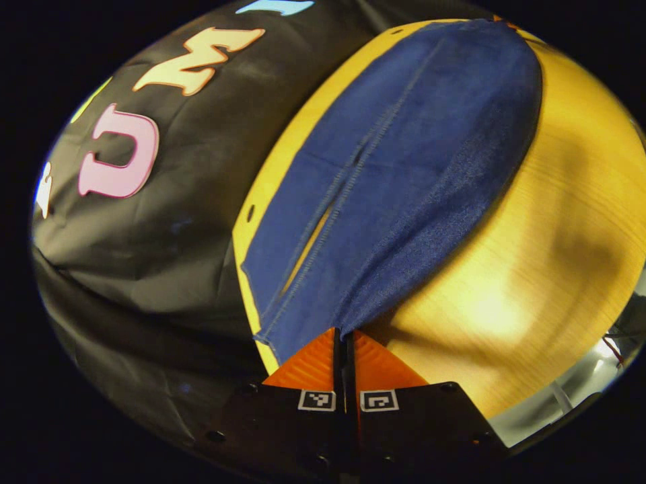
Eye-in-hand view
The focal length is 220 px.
> So how far away from us is the jeans located at x=390, y=175 in this picture?
20.6 centimetres.
> how far is the booth wall located at x=188, y=222 from the jeans located at x=390, y=175 in real life
64.0 centimetres.
> The booth wall located at x=188, y=222 is how far from the camera?
59.9 centimetres.
